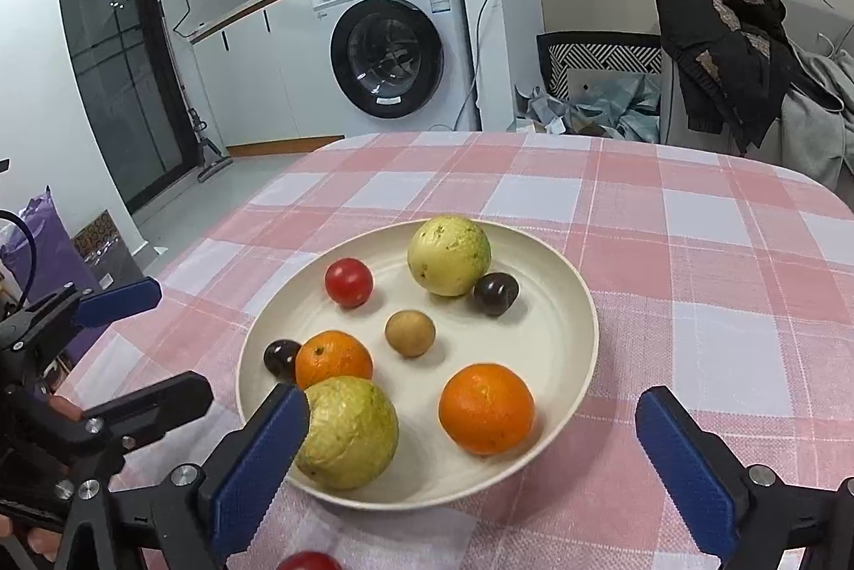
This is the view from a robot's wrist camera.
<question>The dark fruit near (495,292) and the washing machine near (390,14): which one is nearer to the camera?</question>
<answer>The dark fruit</answer>
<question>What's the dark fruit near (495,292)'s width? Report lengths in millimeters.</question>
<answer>24 millimeters</answer>
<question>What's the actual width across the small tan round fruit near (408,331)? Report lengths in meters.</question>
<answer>0.025 meters</answer>
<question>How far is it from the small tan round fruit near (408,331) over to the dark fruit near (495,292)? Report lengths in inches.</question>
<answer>2.1 inches</answer>
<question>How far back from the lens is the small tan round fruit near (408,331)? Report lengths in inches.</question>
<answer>7.9 inches</answer>
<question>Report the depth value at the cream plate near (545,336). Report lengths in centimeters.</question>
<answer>21.3 centimeters</answer>
